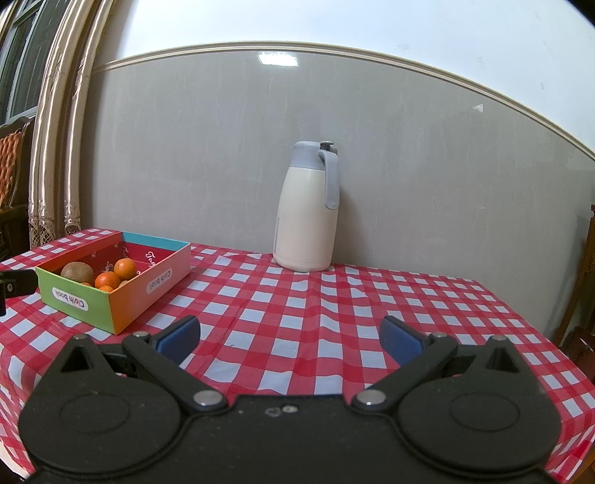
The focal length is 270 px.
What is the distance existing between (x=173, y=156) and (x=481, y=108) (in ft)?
2.84

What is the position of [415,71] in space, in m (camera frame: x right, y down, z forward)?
(0.327, -0.474, 0.556)

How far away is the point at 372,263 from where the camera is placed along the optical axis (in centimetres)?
69.4

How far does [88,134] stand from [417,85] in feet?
3.27

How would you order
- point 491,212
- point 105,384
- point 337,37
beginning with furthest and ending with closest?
point 491,212 > point 337,37 > point 105,384

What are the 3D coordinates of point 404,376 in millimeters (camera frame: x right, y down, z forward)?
(30, 32, 64)

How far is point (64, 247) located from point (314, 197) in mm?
601

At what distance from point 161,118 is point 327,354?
72.5cm

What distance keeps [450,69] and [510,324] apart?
67.6 centimetres

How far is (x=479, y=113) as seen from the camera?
56.0cm

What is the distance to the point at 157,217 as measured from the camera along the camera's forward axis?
721 mm

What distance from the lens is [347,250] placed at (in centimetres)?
69.3

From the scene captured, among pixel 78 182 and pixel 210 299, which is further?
pixel 78 182

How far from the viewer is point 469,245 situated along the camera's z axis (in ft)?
2.15

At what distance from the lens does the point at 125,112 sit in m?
0.65

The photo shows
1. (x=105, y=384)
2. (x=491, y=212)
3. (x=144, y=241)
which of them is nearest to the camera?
(x=105, y=384)

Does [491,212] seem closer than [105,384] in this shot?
No

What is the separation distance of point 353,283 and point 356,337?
204 mm

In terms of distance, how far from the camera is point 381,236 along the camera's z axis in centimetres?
67.5

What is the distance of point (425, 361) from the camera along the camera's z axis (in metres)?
0.07

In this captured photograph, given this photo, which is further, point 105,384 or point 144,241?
point 144,241

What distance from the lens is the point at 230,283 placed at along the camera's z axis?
0.47 meters

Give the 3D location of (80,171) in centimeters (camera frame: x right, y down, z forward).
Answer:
(-69.9, -27.1, 69.7)
